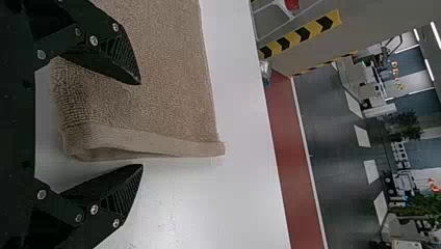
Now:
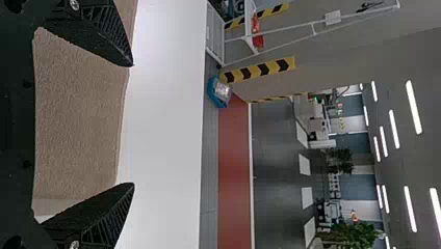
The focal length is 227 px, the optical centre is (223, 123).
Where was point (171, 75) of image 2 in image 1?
[212, 9]
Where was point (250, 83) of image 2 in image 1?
[290, 53]
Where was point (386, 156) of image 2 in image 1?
out of view
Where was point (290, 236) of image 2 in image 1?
[361, 215]
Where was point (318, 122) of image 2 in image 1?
[371, 88]
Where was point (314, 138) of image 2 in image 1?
[368, 106]
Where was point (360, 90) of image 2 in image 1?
[417, 42]
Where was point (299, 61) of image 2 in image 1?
[344, 14]
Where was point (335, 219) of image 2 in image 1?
[409, 191]
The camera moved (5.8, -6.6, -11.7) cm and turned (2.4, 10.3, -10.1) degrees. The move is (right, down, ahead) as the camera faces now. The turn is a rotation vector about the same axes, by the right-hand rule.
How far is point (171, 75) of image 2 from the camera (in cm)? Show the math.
Same point in image 1: (212, 9)
Lens distortion: small
Corrected for the turn = (212, 9) rotated by (-2.4, -10.3, 10.1) degrees = (191, 15)
Disparity in y = 15 - 75 = -60 px
Pixels from centre = 15 - 123 = -108 px
Depth = (focal length * move down - pixels from centre * move ahead) / disparity = (227 * (-6.6) - (-108) * (-11.7)) / (-60) = (-1498.2 - 1263.6) / (-60) = -2761.8 / (-60) = 46.0 cm
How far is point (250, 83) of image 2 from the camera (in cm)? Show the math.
Same point in image 1: (290, 53)
Lens distortion: small
Corrected for the turn = (290, 53) rotated by (-2.4, -10.3, 10.1) degrees = (257, 74)
Disparity in y = 74 - 83 = -9 px, too small to triangulate
Estimated depth ≈ 246.8 cm
